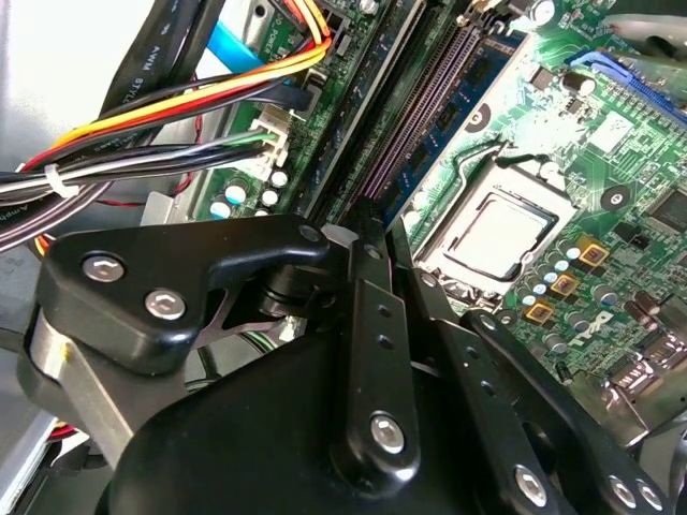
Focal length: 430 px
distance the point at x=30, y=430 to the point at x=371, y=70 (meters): 0.143
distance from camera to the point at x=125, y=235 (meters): 0.082
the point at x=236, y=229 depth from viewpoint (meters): 0.102
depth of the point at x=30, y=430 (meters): 0.118
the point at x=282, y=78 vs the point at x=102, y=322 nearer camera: point at x=102, y=322
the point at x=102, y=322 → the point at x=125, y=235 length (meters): 0.021
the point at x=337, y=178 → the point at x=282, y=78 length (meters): 0.057
